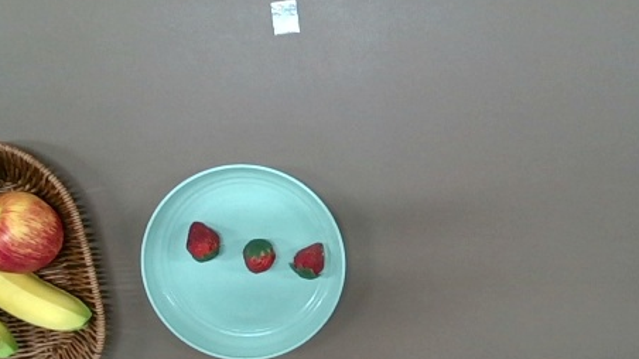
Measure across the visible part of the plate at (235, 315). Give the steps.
True size ~ 20.0 cm
Edge pixels: (140, 262), (345, 262)
Apparent size = 345 - 140 = 205 px
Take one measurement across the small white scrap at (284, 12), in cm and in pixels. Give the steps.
True size ~ 3.1 cm
Edge pixels: (283, 0), (287, 33)
Apparent size = sqrt((287 - 283)**2 + (33 - 0)**2) = 33 px
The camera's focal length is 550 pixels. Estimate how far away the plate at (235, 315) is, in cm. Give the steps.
Depth = focal length * true size / apparent size = 550 * 20.0 / 205 = 53.7 cm
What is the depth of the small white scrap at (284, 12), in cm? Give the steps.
Depth = focal length * true size / apparent size = 550 * 3.1 / 33 = 51.7 cm
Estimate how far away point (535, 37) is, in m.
0.516
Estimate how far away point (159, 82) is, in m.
0.526
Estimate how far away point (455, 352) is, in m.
0.574
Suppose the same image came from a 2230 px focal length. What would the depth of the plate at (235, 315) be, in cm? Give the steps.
Depth = focal length * true size / apparent size = 2230 * 20.0 / 205 = 217.6 cm
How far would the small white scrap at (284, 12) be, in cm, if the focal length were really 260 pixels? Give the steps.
Depth = focal length * true size / apparent size = 260 * 3.1 / 33 = 24.4 cm
